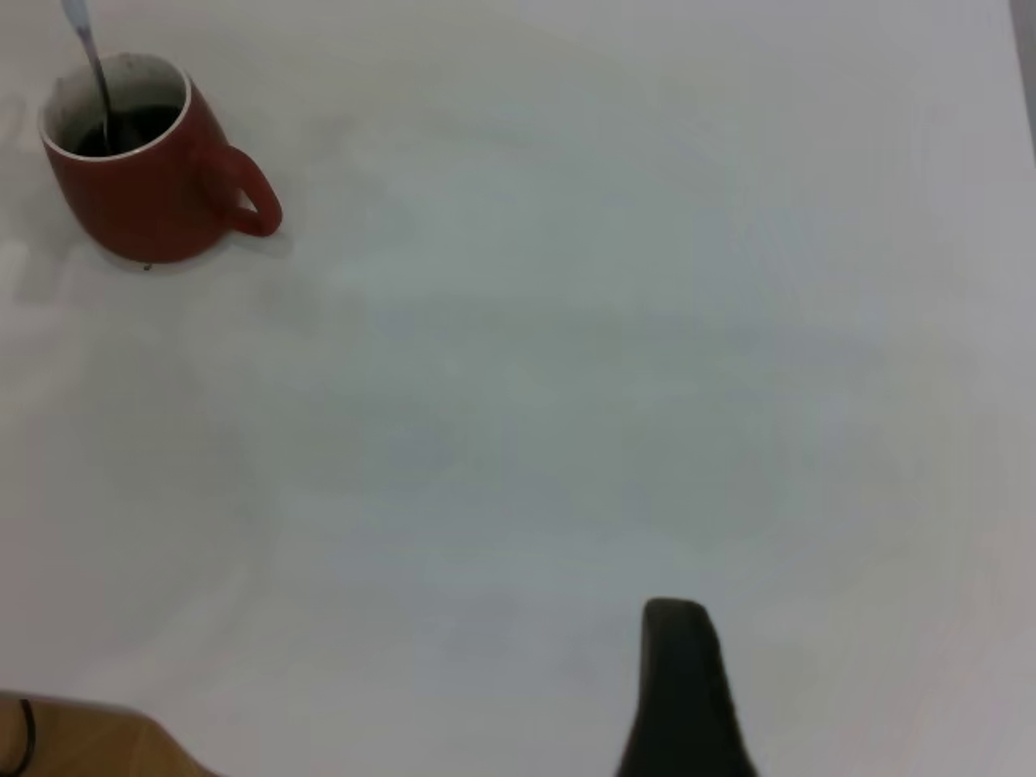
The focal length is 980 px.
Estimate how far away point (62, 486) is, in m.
0.507
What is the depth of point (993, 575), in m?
0.478
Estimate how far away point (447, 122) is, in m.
0.624
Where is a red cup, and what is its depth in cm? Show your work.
Location: (148, 186)
Opposite edges: (70, 207), (220, 127)
Size in pixels = sqrt((220 - 70)^2 + (207 - 127)^2) = 170 px
True size: about 9.4 cm
Depth = focal length * true size / size in pixels = 980 * 9.4 / 170 = 54.2 cm
